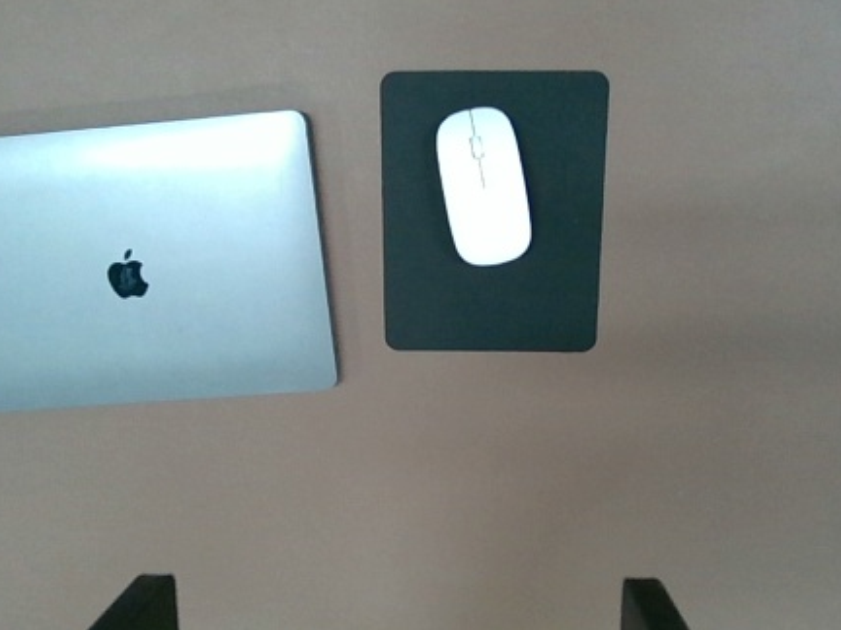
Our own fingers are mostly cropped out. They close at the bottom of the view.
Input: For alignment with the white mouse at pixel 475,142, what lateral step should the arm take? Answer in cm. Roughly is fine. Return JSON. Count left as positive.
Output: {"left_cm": -3}
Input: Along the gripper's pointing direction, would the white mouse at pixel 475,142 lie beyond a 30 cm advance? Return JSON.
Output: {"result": true}
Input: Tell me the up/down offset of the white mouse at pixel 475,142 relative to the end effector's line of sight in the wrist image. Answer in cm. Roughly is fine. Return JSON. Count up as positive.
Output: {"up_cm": 16}
